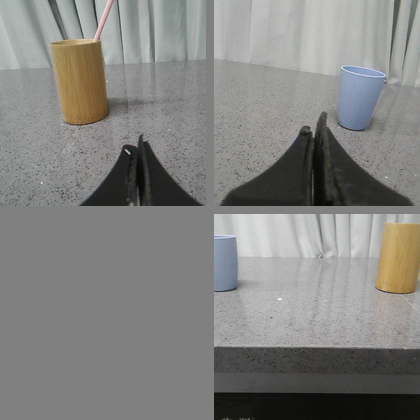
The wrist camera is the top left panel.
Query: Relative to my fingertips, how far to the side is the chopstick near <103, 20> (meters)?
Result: Roughly 0.050 m to the left for the chopstick near <103, 20>.
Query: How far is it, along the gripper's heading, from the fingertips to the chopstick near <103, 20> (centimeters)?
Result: Something like 25.9 cm.
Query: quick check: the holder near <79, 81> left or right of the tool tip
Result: Left, I think.
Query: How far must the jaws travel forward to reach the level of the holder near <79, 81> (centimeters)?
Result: 22.7 cm in the pointing direction.
